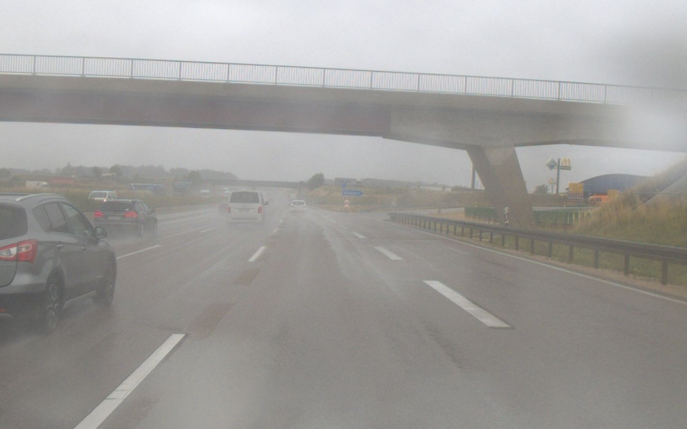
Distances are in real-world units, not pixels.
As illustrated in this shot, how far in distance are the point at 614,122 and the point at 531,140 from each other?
4631 mm

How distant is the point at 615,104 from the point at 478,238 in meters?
12.4

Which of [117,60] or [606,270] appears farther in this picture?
[117,60]

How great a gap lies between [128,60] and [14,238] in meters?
36.6

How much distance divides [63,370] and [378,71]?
36470mm

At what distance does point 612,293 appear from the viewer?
1460cm

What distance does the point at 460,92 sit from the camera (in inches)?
1689

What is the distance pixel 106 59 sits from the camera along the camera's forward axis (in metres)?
41.8

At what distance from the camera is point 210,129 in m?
46.7

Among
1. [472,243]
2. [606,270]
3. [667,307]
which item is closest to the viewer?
[667,307]

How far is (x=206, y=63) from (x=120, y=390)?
36875 mm

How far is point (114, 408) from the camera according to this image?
5.99 metres

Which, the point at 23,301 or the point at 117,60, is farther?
the point at 117,60

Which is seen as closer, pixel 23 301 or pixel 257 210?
pixel 23 301

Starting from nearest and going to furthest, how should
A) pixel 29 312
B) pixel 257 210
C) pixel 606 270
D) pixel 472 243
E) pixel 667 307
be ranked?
1. pixel 29 312
2. pixel 667 307
3. pixel 606 270
4. pixel 472 243
5. pixel 257 210

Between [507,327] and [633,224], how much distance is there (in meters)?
21.3

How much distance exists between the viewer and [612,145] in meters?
48.0

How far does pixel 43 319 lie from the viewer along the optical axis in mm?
8544

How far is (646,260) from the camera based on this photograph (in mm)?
20235

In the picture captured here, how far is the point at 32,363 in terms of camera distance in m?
7.46

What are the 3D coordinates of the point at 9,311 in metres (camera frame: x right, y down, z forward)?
(-3.06, 0.85, 7.47)

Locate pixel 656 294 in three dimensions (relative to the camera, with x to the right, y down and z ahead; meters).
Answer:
(5.53, 1.34, 14.57)

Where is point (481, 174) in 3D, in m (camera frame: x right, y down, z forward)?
(8.06, -2.23, 47.85)
